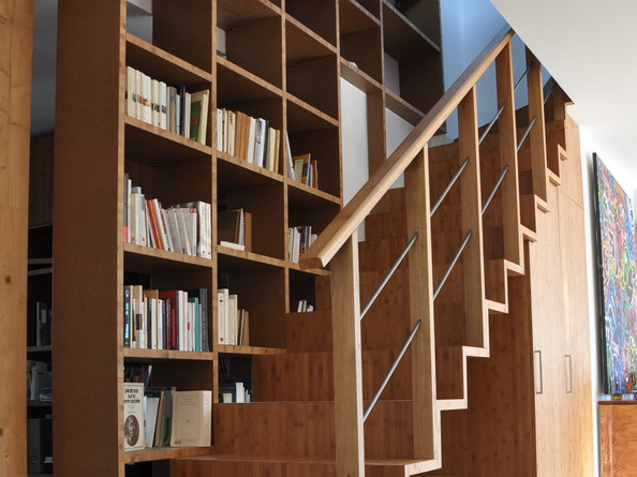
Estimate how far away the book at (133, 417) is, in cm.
319.1
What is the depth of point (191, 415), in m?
3.396
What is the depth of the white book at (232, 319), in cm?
385.7
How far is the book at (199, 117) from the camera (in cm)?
358.2
